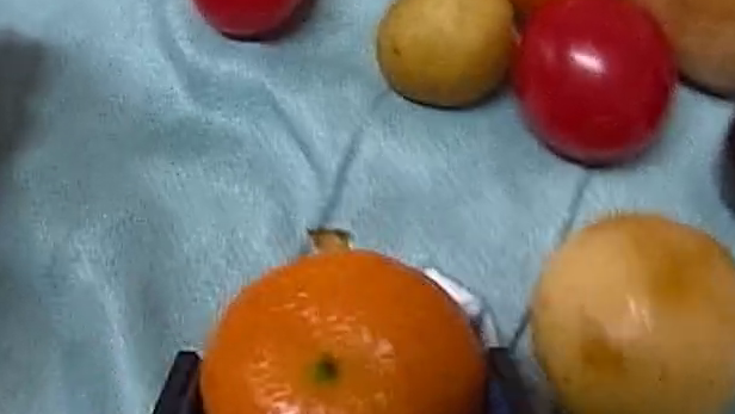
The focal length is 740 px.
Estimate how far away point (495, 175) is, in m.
0.137
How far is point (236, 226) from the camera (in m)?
0.144
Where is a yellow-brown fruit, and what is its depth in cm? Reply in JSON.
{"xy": [640, 331], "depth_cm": 9.5}
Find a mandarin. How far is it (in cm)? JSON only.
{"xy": [343, 387], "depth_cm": 9.7}
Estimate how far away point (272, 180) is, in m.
0.146
